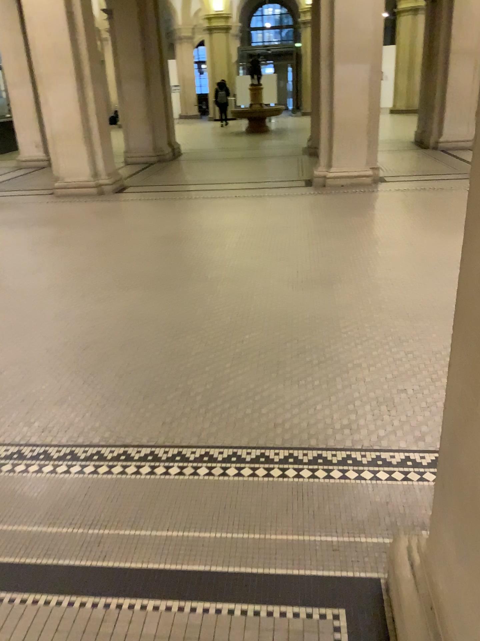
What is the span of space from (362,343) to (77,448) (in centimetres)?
178

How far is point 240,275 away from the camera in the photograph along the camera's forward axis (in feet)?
14.9

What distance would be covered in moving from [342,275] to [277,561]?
9.61 feet

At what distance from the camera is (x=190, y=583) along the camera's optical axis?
5.73ft

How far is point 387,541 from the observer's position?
179 centimetres

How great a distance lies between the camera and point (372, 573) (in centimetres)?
176

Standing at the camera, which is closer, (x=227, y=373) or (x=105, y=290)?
(x=227, y=373)

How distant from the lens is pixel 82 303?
4.18 meters

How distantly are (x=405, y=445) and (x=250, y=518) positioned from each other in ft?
2.58

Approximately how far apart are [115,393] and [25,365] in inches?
28.5

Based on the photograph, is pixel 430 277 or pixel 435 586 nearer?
pixel 435 586

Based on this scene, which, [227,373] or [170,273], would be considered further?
[170,273]

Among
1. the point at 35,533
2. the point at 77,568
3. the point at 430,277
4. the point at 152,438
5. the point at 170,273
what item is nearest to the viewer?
the point at 77,568

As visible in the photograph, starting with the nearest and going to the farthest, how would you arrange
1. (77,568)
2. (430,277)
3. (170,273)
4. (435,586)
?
(435,586) → (77,568) → (430,277) → (170,273)

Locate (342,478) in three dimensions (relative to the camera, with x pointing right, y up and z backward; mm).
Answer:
(425, -675, -2182)

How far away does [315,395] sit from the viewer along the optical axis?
9.09 ft

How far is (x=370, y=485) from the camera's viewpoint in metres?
2.13

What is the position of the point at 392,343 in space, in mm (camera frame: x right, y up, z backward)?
(946, -182, -3277)

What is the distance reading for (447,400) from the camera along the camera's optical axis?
4.61ft

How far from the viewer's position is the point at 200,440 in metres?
2.46

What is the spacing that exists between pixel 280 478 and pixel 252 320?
1628 mm

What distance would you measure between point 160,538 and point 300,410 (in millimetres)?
987

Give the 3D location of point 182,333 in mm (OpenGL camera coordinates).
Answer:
(-380, -131, -3582)
